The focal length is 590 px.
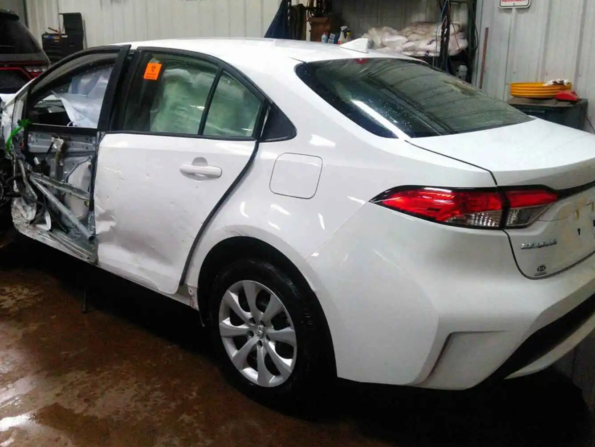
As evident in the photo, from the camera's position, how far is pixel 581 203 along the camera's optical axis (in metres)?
2.00

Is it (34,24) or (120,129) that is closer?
(120,129)

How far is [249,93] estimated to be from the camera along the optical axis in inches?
90.8

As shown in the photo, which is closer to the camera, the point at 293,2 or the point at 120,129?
the point at 120,129

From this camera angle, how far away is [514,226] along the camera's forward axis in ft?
5.87

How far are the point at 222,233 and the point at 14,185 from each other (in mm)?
2041

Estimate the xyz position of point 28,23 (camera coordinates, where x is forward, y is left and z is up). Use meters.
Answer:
(10.58, 5.00, 3.70)

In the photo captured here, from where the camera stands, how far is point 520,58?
5.17m

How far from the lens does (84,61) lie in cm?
312

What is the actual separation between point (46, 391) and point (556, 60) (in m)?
4.66

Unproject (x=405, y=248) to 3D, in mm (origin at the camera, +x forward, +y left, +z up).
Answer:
(1787, -325, -74)

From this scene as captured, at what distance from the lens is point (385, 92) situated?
88.1 inches

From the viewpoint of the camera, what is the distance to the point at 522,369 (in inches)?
74.3

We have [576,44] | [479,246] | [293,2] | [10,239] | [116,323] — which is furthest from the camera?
[293,2]

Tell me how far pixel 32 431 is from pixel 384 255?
1.47 m

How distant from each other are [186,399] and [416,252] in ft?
3.88

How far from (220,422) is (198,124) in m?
1.18

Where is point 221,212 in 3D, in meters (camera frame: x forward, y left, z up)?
(2.24, 0.29, 0.04)

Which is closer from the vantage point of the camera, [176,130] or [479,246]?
[479,246]

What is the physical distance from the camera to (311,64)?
7.55ft

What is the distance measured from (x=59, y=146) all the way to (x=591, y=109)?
4219 mm

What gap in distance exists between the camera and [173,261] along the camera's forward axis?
248cm

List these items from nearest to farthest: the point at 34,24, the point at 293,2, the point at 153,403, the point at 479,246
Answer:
the point at 479,246 < the point at 153,403 < the point at 293,2 < the point at 34,24
